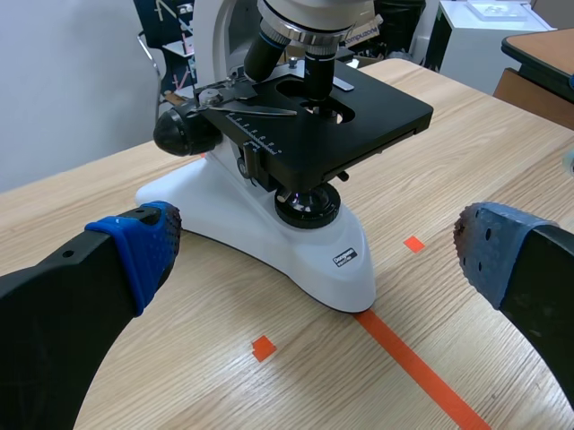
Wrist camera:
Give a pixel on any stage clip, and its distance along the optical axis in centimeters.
(256, 107), 25.8 cm
